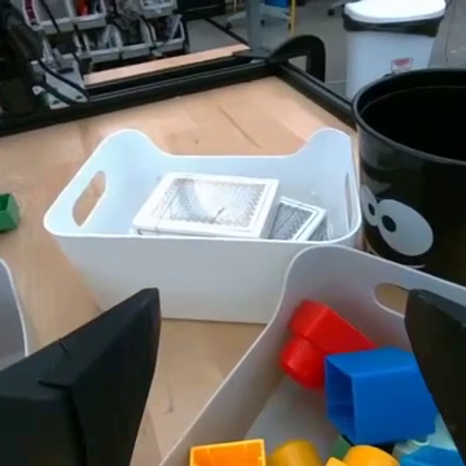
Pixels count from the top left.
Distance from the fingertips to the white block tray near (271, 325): 10 cm.
